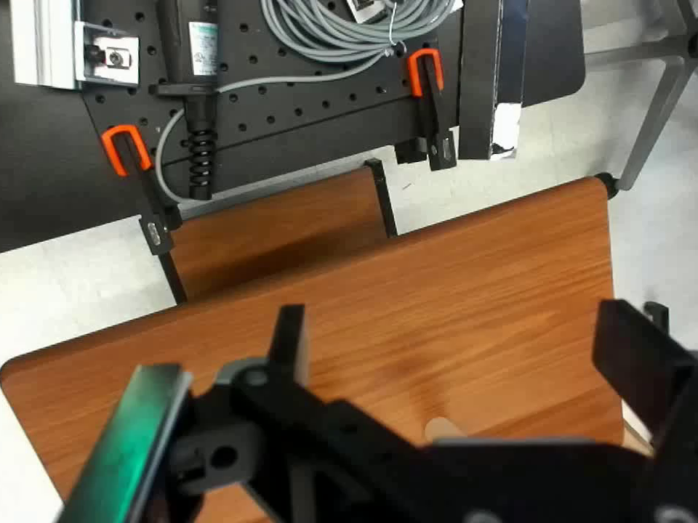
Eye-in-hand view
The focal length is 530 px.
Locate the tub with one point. not visible
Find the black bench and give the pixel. <334, 131>
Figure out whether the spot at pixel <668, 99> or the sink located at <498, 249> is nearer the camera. no sink visible
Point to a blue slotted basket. no blue slotted basket in view
